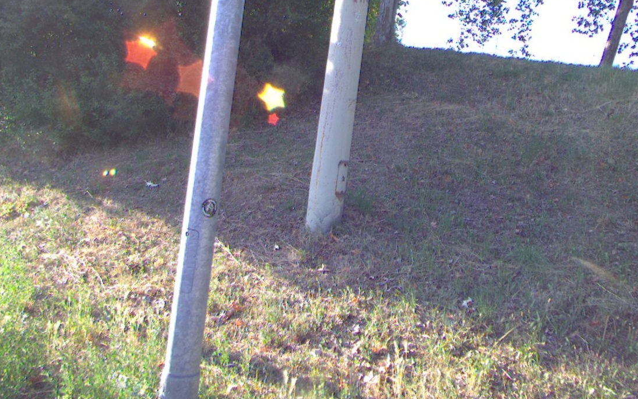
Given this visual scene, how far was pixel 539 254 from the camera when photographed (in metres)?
5.07

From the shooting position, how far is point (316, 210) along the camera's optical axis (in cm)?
566

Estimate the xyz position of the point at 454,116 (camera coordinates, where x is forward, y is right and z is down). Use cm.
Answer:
(927, 223, -131)

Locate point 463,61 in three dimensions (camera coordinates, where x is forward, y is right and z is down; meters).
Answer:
(12.48, 3.22, -2.94)

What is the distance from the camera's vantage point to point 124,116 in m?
8.53

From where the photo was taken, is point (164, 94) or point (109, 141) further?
point (164, 94)

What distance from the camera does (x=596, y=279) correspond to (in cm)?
465

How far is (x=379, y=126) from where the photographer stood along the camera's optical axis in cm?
921

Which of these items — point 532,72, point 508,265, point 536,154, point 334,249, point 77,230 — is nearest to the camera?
point 508,265

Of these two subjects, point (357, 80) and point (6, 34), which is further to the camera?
point (6, 34)

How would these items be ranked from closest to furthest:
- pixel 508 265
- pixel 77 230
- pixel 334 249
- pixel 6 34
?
pixel 508 265 < pixel 334 249 < pixel 77 230 < pixel 6 34

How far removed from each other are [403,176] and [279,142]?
2.12 meters

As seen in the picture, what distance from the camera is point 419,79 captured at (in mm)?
11558

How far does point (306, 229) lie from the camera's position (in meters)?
5.77

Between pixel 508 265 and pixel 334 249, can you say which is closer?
pixel 508 265

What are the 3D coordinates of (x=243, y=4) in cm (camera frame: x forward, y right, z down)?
(279, -36, -91)

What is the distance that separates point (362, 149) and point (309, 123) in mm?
1909

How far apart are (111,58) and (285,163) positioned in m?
3.46

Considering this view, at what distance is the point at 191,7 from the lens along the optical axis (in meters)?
9.50

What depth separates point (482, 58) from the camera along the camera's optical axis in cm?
1274

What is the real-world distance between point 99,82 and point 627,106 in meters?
8.28

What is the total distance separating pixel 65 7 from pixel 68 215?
11.2 feet

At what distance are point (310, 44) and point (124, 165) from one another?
157 inches
